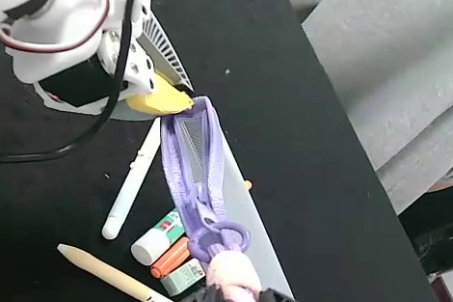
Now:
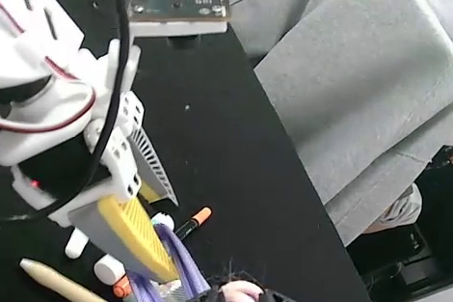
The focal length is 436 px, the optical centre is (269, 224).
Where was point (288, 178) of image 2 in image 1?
[337, 144]
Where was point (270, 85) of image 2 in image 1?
[319, 40]
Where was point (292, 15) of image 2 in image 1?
out of view
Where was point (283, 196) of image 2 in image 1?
[331, 163]
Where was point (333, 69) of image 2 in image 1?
[389, 18]
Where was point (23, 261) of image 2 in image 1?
[60, 246]
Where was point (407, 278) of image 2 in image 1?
out of view
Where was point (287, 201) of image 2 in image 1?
[336, 168]
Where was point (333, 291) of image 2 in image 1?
[384, 265]
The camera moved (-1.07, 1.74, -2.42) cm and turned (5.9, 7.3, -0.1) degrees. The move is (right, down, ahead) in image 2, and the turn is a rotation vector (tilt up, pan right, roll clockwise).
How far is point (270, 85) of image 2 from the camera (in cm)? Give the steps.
In image 1: (319, 40)
Lens distortion: small
With the camera's turn undone = (319, 40) rotated by (-5.9, -7.3, 0.1) degrees = (263, 92)
Shift in x = 263 - 270 = -7 px, too small to triangulate
Estimated depth ~ 70.1 cm
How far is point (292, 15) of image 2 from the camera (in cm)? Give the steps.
In image 1: out of view, so can't triangulate
Estimated depth ~ 68.1 cm
